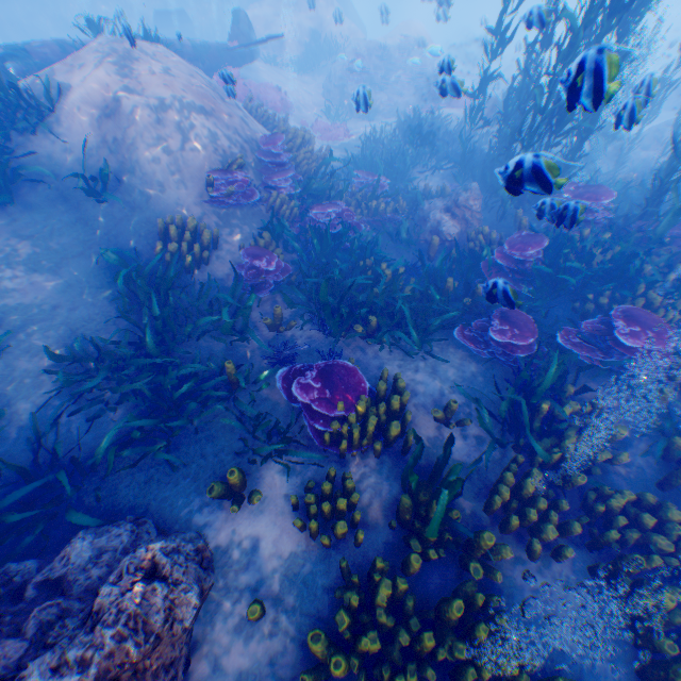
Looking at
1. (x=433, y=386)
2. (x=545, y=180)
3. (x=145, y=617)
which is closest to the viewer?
(x=145, y=617)

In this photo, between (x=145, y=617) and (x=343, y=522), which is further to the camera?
(x=343, y=522)

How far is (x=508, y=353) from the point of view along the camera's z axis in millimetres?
6305

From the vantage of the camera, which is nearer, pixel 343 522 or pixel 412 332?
pixel 343 522

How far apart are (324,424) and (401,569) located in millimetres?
1969

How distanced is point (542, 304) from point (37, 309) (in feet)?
31.6

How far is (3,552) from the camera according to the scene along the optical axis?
3926 mm

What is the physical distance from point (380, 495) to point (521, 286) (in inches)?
210

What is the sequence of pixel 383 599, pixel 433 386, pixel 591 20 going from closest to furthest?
pixel 383 599 < pixel 433 386 < pixel 591 20

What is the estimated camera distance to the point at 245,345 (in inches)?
255

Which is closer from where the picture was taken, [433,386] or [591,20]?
[433,386]

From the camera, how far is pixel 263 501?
450 cm

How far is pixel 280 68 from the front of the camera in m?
22.0

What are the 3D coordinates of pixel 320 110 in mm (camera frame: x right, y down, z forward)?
(-1093, -12791, 18906)

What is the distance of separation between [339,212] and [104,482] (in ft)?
25.0

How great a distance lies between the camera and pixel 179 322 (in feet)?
20.7

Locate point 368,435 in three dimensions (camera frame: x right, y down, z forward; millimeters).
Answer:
(395, 1335, 4773)

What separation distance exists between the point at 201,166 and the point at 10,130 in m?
3.70

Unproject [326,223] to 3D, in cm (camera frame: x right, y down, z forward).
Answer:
(-37, -303, 886)

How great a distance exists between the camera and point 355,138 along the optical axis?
16.2 metres

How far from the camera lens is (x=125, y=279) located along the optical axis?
6176 mm

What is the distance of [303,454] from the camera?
15.4 feet

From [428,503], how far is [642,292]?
21.2ft
